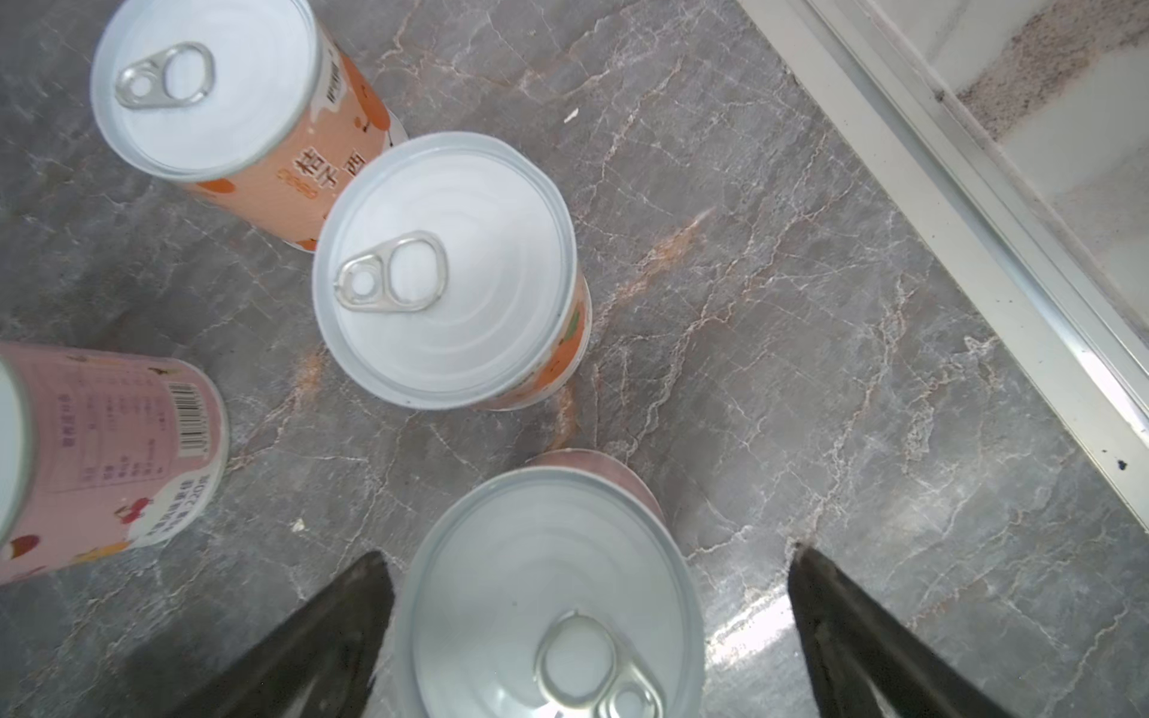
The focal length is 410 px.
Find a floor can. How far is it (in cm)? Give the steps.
Pixel: (452, 297)
Endpoints: (451, 132), (451, 407)
Span in the image = 407 - 132 = 275 px
Physical span ≈ 7.4 cm
Depth = focal length · physical span / span in the image = 410 · 7.4 / 275 = 11.0 cm
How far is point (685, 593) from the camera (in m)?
0.091
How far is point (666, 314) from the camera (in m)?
0.169
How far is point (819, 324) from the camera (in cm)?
16.4
